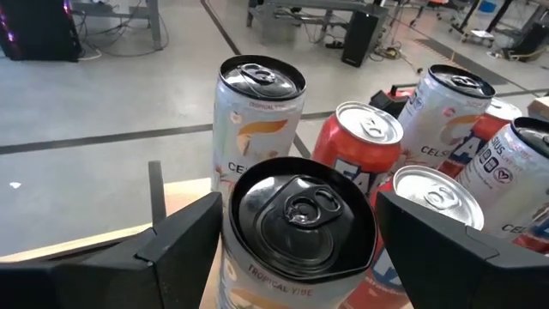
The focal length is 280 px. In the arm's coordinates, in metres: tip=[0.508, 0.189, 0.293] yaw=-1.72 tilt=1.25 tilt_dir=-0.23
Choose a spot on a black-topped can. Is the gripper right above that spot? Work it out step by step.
Black-topped can: pixel (295, 227)
Going straight down, the gripper lands at: (301, 205)
Error right in the image ~ -0.006 m
Error up in the image ~ -0.021 m
Image right, in the arm's axes = (cos(yaw), sin(yaw)) = (cos(-1.72), sin(-1.72)) = (-0.149, -0.989)
Image up, in the arm's axes = (-sin(yaw), cos(yaw)) = (0.989, -0.149)
Move = error right * image right + error up * image up = -0.006 * (-0.149, -0.989) + (-0.021) * (0.989, -0.149) = (-0.020, 0.009) m
Goal = tip + move = (0.508, 0.189) + (-0.020, 0.009) = (0.488, 0.198) m
Distance to move = sqrt((-0.020)**2 + 0.009**2) = 0.022 m
Lined up (within 0.02 m)? 0.022 >= 0.02, so no
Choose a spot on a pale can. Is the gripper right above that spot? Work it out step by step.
Pale can: pixel (256, 116)
Going straight down, the gripper lands at: (301, 205)
Error right in the image ~ -0.021 m
Error up in the image ~ 0.063 m
Image right, in the arm's axes = (cos(yaw), sin(yaw)) = (cos(-1.72), sin(-1.72)) = (-0.149, -0.989)
Image up, in the arm's axes = (-sin(yaw), cos(yaw)) = (0.989, -0.149)
Move = error right * image right + error up * image up = -0.021 * (-0.149, -0.989) + 0.063 * (0.989, -0.149) = (0.065, 0.011) m
Goal = tip + move = (0.508, 0.189) + (0.065, 0.011) = (0.573, 0.200) m
Distance to move = sqrt(0.065**2 + 0.011**2) = 0.066 m
Lined up (within 0.02 m)? 0.066 >= 0.02, so no
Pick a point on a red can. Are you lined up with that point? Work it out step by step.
Red can: pixel (360, 141)
Going straight down, the gripper lands at: (301, 205)
Error right in the image ~ 0.058 m
Error up in the image ~ 0.092 m
Image right, in the arm's axes = (cos(yaw), sin(yaw)) = (cos(-1.72), sin(-1.72)) = (-0.149, -0.989)
Image up, in the arm's axes = (-sin(yaw), cos(yaw)) = (0.989, -0.149)
Move = error right * image right + error up * image up = 0.058 * (-0.149, -0.989) + 0.092 * (0.989, -0.149) = (0.082, -0.071) m
Goal = tip + move = (0.508, 0.189) + (0.082, -0.071) = (0.590, 0.118) m
Distance to move = sqrt(0.082**2 + (-0.071)**2) = 0.108 m
Lined up (within 0.02 m)? 0.108 >= 0.02, so no
